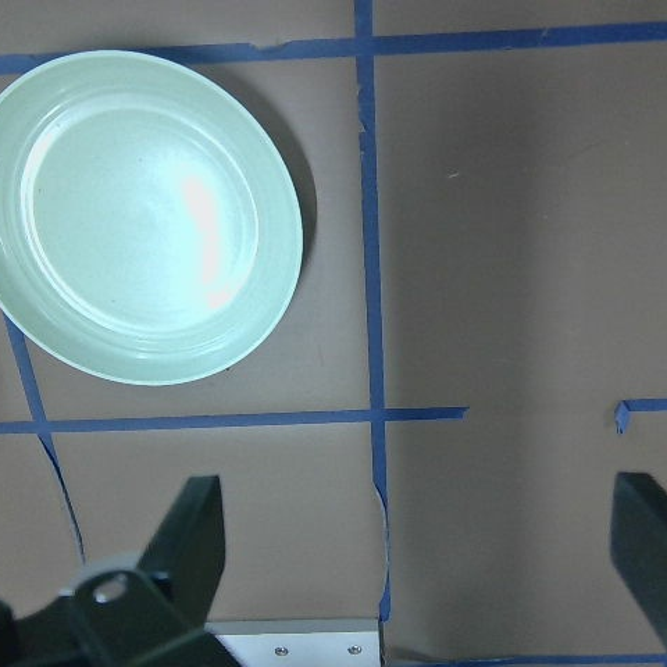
Q: Report the horizontal and vertical correction that brings the gripper in line with the plate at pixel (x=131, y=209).
A: left by 16.0 centimetres / up by 6.3 centimetres
Q: how much further does the gripper need to advance to be level with the plate
A: 24.5 centimetres
